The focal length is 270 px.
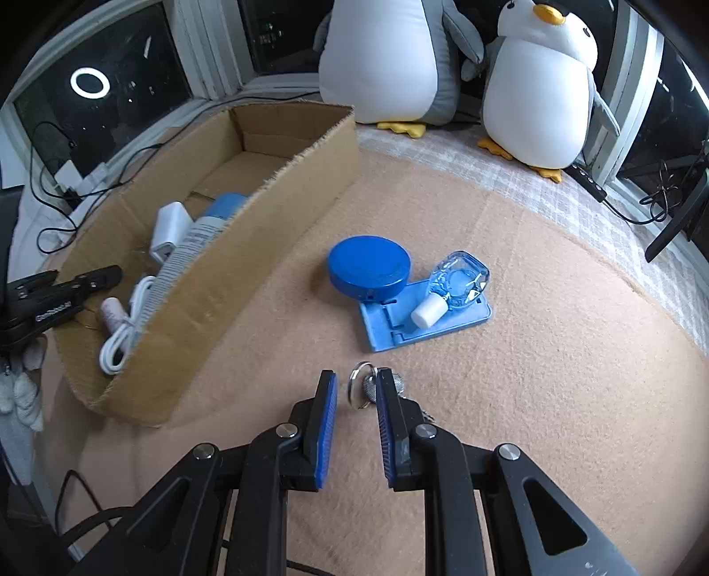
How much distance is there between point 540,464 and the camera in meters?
0.110

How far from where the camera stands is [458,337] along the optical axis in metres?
0.150

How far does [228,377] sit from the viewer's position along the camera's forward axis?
0.147 metres

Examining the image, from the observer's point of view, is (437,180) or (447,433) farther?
(437,180)

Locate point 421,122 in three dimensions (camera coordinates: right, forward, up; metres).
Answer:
(0.075, 0.257, 0.213)

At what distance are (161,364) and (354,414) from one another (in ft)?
0.341

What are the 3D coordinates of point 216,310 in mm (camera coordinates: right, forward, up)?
(-78, 138, -2)

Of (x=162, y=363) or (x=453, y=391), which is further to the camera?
(x=453, y=391)

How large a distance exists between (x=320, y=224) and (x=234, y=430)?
0.152 m

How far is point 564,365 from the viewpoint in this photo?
135 millimetres

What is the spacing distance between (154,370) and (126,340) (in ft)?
0.171

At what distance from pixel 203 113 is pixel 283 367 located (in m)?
0.560

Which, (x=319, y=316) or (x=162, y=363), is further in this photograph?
(x=319, y=316)

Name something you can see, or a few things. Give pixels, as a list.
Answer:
- keys (371, 385)

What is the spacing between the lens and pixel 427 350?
5.83 inches

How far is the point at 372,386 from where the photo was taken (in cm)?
13.0

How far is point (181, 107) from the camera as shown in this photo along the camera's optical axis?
38.7 cm

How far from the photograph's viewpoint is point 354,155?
0.189 meters
